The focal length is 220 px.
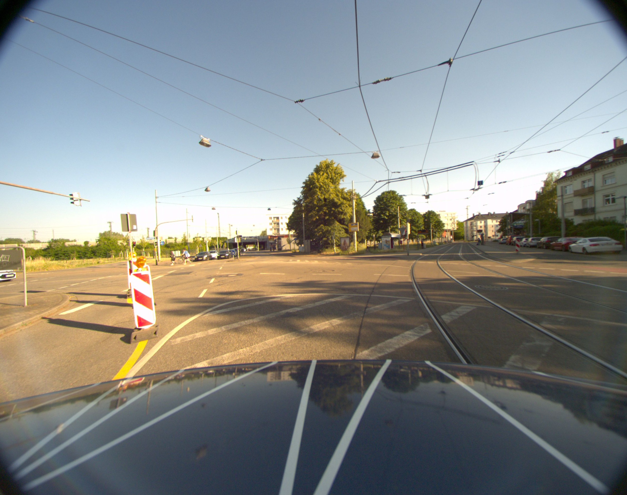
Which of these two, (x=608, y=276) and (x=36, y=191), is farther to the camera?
(x=36, y=191)

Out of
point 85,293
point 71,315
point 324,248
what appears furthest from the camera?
point 324,248

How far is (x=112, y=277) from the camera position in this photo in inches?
591

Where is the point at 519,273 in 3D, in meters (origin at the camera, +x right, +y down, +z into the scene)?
(9.15, 1.05, 9.84)

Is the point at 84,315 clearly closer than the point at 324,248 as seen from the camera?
Yes

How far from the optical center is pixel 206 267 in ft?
61.3

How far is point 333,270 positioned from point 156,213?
103ft

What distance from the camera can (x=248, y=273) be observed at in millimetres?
13136

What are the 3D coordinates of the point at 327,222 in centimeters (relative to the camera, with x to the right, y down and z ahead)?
(217, -478, 3828)

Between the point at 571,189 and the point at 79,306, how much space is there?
232 feet

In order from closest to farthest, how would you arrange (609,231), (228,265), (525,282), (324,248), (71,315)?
(71,315) < (525,282) < (228,265) < (609,231) < (324,248)

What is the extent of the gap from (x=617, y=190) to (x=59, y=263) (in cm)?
8367

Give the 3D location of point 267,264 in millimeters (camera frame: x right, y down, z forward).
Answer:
(-3935, 1230, 18469)

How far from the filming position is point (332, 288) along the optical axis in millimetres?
8063

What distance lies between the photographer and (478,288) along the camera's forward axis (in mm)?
7170

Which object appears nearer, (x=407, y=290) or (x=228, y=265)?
(x=407, y=290)

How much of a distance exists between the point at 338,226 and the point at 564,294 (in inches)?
1236

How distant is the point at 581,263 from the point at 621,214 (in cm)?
4170

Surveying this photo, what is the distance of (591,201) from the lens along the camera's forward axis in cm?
4012

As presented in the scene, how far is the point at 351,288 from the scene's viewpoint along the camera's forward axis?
312 inches

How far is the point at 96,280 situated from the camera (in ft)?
46.5

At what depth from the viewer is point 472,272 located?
10501 millimetres

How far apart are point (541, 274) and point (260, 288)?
38.4 ft
